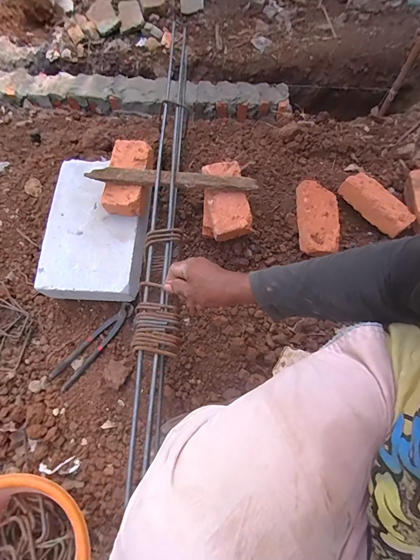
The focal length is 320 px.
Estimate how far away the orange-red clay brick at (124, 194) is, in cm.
67.7
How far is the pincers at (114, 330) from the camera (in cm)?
70.5
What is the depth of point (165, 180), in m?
0.641
